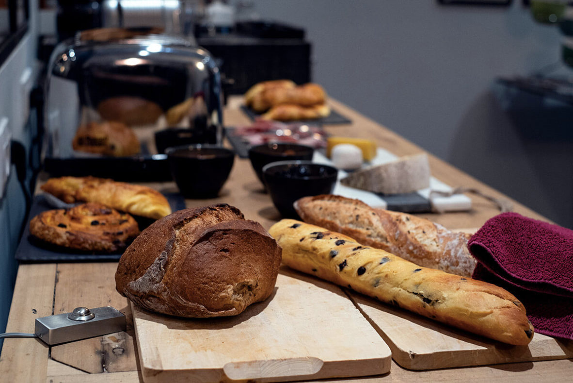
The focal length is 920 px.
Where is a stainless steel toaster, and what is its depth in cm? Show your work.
Pixel: (127, 94)
Edge pixels: (44, 108), (220, 80)
Span in the image = sqrt((220 - 44)^2 + (108 - 80)^2) = 178 px
Real span: about 30.7 cm
Depth = focal length * real span / span in the image = 920 * 30.7 / 178 = 158.7 cm
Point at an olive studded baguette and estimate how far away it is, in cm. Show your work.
Pixel: (404, 281)
Edge pixels: (268, 231), (532, 329)
Span in the image = sqrt((532 - 268)^2 + (329 - 231)^2) = 282 px
Real span: about 33.9 cm
Depth = focal length * real span / span in the image = 920 * 33.9 / 282 = 110.6 cm
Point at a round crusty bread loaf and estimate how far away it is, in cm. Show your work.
Pixel: (200, 264)
Edge pixels: (115, 274), (280, 254)
Span in the image = sqrt((280 - 115)^2 + (274 - 254)^2) = 166 px
Real span: about 19.5 cm
Depth = focal length * real span / span in the image = 920 * 19.5 / 166 = 108.1 cm
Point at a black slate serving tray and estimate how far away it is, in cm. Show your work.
Pixel: (63, 253)
Edge pixels: (16, 250), (184, 208)
Span in the image = sqrt((184 - 16)^2 + (250 - 208)^2) = 173 px
Real span: about 23.9 cm
Depth = focal length * real span / span in the image = 920 * 23.9 / 173 = 127.1 cm
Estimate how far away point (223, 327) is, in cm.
106.0
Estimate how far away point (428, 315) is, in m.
1.084
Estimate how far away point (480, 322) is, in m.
1.047
